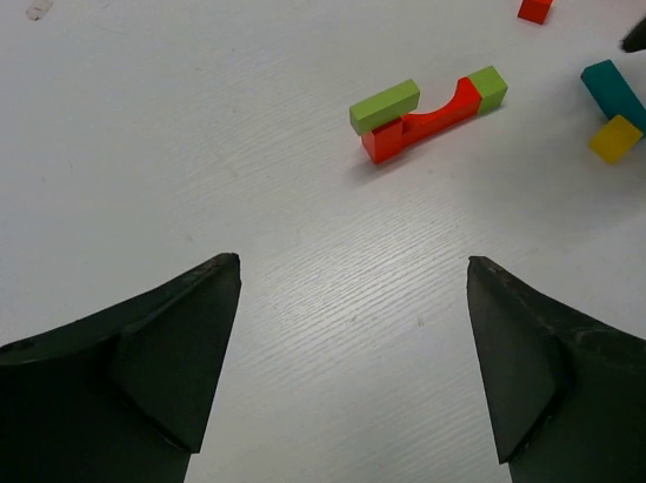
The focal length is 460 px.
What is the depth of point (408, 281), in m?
0.35
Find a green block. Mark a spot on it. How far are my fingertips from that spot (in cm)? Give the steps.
Where the fingertips would meet: at (351, 265), depth ≈ 14.9 cm
Green block: at (385, 106), depth ≈ 32.0 cm
Forward = object depth − fingertip depth = 32.0 − 14.9 = 17.1 cm
Right of the fingertips ≈ 1.8 cm
Down from the fingertips ≈ -9.1 cm
Total distance = √(forward² + right² + down²) = √(17.1² + 1.8² + (-9.1)²) = 19.5 cm
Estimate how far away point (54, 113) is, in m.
0.41
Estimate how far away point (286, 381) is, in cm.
32.6
